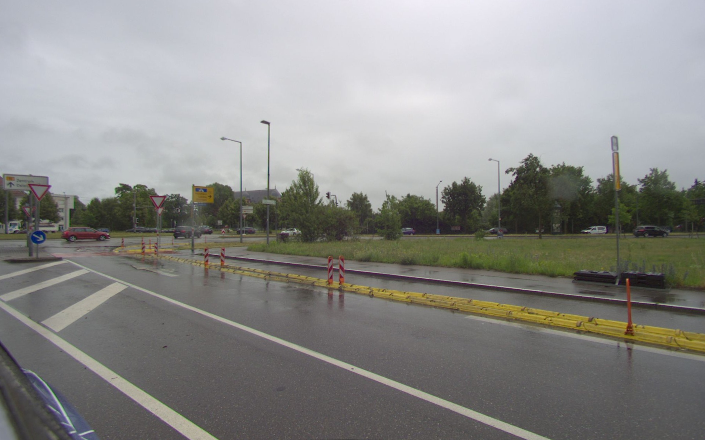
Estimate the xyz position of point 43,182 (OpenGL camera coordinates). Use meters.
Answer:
(-16.27, 1.91, -19.66)

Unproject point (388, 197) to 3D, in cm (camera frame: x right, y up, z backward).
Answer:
(846, 419, -7503)

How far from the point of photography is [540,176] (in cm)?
4302

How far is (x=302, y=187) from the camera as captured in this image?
30853 mm

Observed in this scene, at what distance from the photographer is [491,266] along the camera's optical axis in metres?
11.8

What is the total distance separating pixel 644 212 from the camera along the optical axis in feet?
248

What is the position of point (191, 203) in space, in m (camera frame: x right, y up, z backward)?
(-10.51, 1.01, -24.73)

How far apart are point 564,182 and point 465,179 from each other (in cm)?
2761

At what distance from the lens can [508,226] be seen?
7849 cm

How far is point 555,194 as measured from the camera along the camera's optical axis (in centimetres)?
4204

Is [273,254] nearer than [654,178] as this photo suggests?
Yes

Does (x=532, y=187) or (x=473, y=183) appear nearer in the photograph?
(x=532, y=187)

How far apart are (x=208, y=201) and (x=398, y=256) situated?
1567 centimetres

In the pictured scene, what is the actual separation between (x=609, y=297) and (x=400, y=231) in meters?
27.7

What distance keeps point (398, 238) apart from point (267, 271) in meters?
23.1

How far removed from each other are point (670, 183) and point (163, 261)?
293ft

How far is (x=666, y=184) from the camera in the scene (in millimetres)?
71059

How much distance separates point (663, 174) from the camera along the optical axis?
7154 cm

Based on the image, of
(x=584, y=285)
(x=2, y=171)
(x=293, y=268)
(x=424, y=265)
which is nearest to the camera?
(x=584, y=285)

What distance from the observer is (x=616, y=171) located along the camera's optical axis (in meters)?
8.34

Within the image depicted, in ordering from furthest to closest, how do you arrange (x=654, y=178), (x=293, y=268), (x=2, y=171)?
(x=654, y=178), (x=2, y=171), (x=293, y=268)

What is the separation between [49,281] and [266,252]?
36.9 ft

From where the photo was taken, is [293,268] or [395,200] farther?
[395,200]
